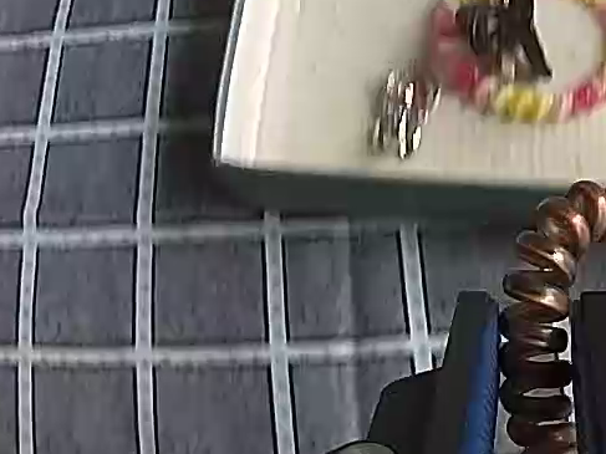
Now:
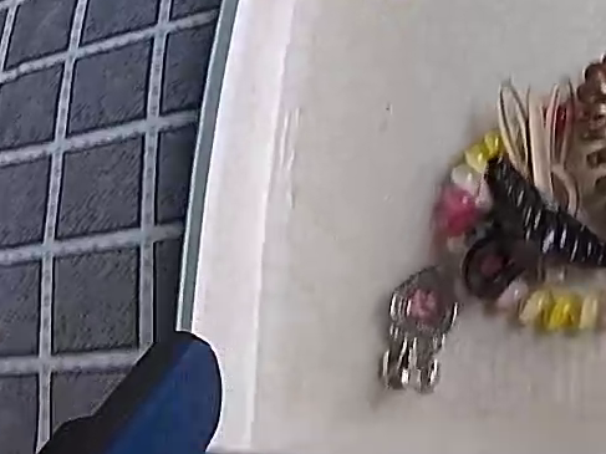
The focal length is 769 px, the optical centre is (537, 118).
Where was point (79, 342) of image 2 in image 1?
[81, 114]
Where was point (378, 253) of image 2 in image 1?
[374, 51]
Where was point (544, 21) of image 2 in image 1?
out of view
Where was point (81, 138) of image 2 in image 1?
out of view
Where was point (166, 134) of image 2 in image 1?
out of view
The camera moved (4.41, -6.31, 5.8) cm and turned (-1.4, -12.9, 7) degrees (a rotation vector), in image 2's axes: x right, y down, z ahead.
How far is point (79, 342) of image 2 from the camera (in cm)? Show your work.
Same point in image 1: (81, 114)
Lens distortion: too large to triangulate
Depth ≈ 20.6 cm
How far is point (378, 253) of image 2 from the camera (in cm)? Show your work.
Same point in image 1: (374, 51)
Lens distortion: small
Corrected for the turn = (374, 51) rotated by (1.4, 12.9, -7) degrees = (541, 43)
Parallax in y = 43 − 253 = -210 px
Pixels from centre = 43 − 118 = -75 px
Depth = (focal length × move down − pixels from centre × move ahead) ÷ parallax = (769 × (-6.31) − (-75) × 5.8) ÷ (-210) = (-4852.39 − (-435)) ÷ (-210) = -4417.39 ÷ (-210) = 21.0 cm
